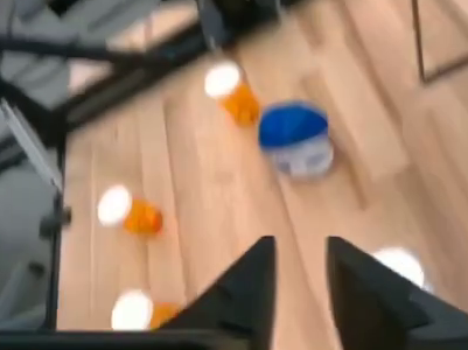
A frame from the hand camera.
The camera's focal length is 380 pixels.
Sweeping your eyes left to right across the picture, which one do you see second, the blue cap at column 293, row 123 or the white round cap at column 130, row 313?
Answer: the blue cap
Scanning the image like a line of Arabic text, which would you come to first, the white round cap at column 130, row 313 or the blue cap at column 293, row 123?
Answer: the blue cap
